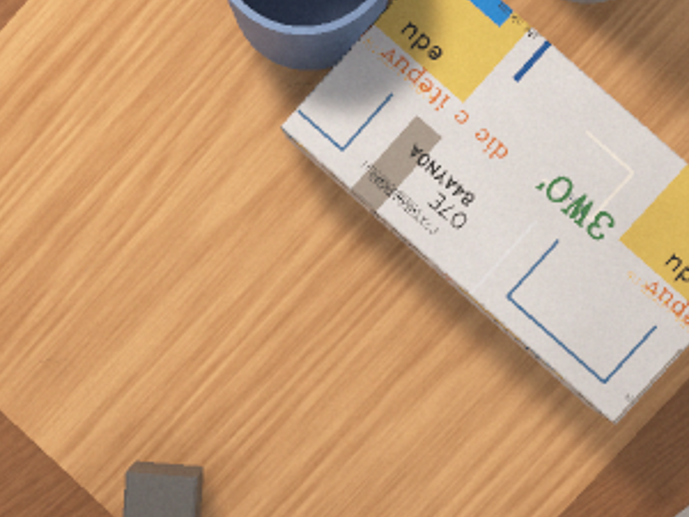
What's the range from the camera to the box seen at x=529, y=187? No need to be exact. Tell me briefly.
It's about 56 cm away.
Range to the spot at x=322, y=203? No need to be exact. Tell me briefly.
I'd say 62 cm.
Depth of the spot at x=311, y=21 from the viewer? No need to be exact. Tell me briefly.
That's 62 cm.
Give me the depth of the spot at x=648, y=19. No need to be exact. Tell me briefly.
It's about 62 cm away.
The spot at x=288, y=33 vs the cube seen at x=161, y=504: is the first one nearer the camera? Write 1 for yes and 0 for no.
1
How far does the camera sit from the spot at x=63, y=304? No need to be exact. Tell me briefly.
Its depth is about 62 cm.
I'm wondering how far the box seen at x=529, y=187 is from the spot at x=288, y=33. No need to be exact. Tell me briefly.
About 12 cm.
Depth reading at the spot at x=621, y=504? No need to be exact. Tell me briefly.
Close to 63 cm.
